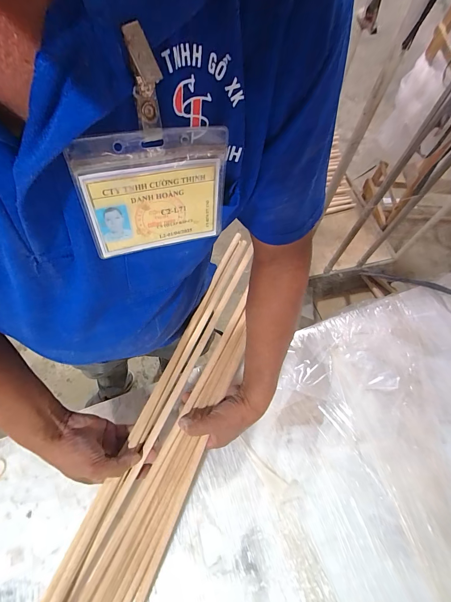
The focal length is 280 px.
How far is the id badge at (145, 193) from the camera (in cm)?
19.3
